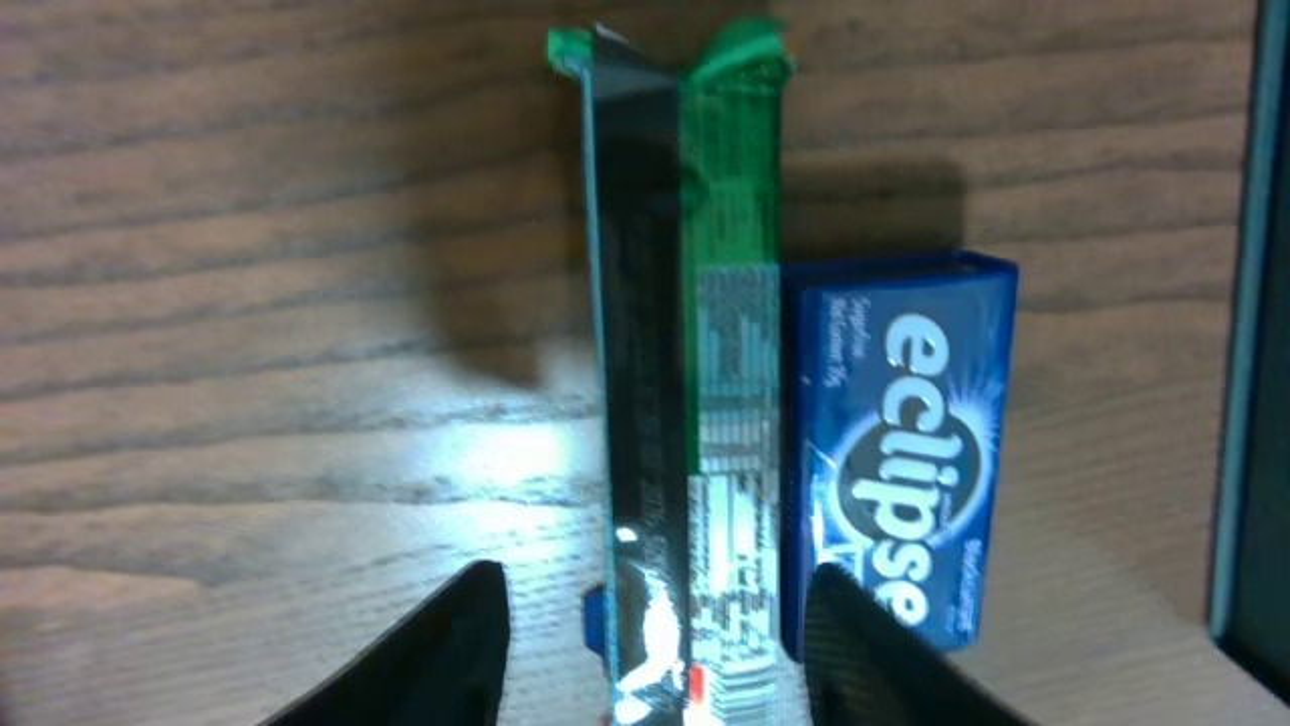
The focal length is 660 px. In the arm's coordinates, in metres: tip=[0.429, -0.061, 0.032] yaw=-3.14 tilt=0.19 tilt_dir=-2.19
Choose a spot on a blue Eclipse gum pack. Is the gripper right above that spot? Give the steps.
Blue Eclipse gum pack: at (897, 323)
Going straight down, the gripper lands at: (635, 545)
Error right in the image: about 0.042 m
Error up in the image: about 0.036 m
Image right, in the arm's axes = (cos(yaw), sin(yaw)) = (cos(-3.14), sin(-3.14)) = (-1.000, -0.002)
Image up, in the arm's axes = (-sin(yaw), cos(yaw)) = (0.002, -1.000)
Move = error right * image right + error up * image up = 0.042 * (-1.000, -0.002) + 0.036 * (0.002, -1.000) = (-0.042, -0.036) m
Target = tip + move = (0.429, -0.061) + (-0.042, -0.036) = (0.387, -0.097) m
Distance to move = sqrt((-0.042)^2 + (-0.036)^2) = 0.055 m
Lined up (within 0.02 m)? 0.055 >= 0.02, so no
